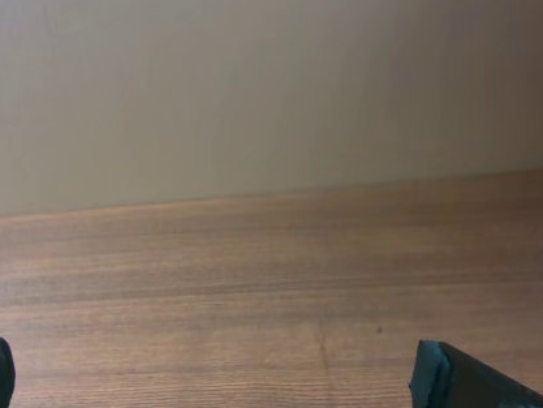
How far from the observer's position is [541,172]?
2.133 ft

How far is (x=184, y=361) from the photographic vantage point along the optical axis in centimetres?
33.7

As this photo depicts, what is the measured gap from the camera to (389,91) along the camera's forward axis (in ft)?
1.941

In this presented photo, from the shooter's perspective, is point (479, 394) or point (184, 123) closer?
point (479, 394)

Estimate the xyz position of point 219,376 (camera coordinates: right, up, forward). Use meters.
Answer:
(-0.041, -0.134, 0.325)

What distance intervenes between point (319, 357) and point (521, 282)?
21.5 cm

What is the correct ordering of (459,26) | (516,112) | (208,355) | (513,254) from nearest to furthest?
(208,355) → (513,254) → (459,26) → (516,112)

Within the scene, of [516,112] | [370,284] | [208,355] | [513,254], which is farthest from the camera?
[516,112]

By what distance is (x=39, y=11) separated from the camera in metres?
0.495

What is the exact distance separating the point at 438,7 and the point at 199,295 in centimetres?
45.4

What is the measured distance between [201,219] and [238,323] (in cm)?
21.9

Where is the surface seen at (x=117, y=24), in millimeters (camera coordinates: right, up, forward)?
(-194, 227, 512)

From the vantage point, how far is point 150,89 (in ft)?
1.812

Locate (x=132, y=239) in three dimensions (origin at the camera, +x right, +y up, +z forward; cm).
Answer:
(-18.0, -4.5, 52.7)

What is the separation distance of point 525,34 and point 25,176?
70.7 cm

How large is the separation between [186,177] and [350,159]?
24.0cm

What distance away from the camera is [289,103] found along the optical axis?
583mm

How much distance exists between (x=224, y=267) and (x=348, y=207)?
7.95 inches

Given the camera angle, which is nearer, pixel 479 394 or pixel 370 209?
pixel 479 394

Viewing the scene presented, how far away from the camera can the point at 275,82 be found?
1.864 ft

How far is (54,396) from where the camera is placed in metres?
0.306

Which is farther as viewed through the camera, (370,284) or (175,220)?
(175,220)

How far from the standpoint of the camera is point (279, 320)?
0.381 m
